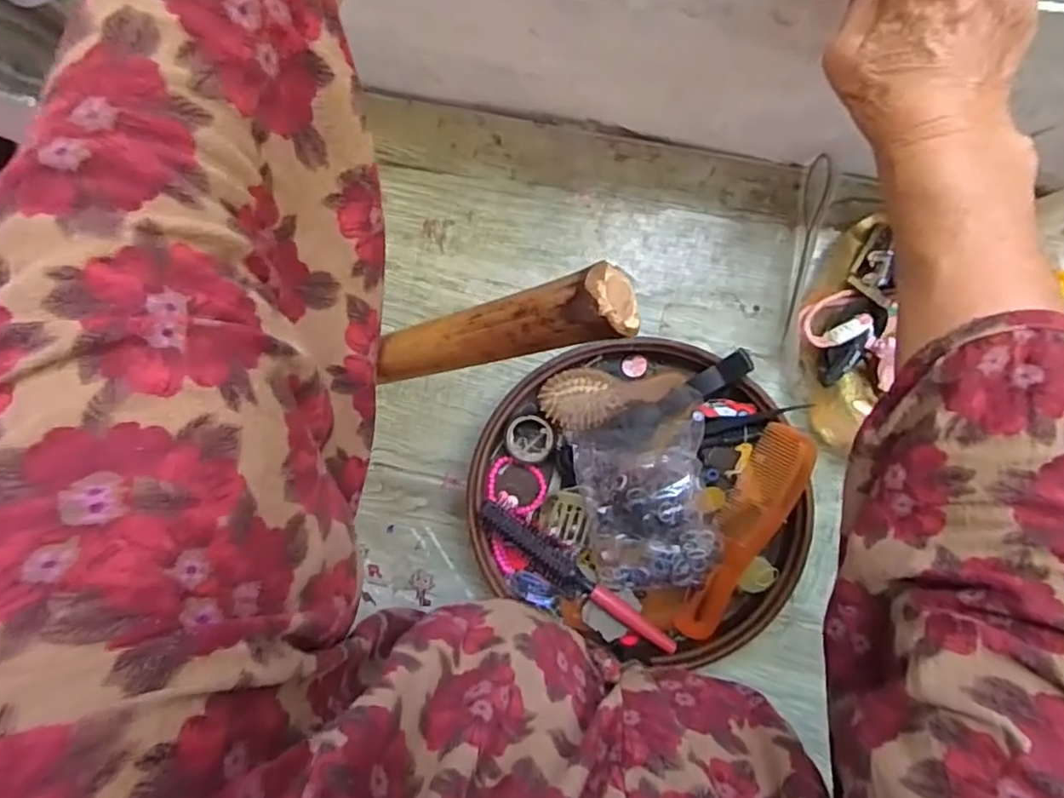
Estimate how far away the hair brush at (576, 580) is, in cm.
56.1
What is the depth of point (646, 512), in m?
0.51
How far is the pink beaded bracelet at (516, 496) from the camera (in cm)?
59.8
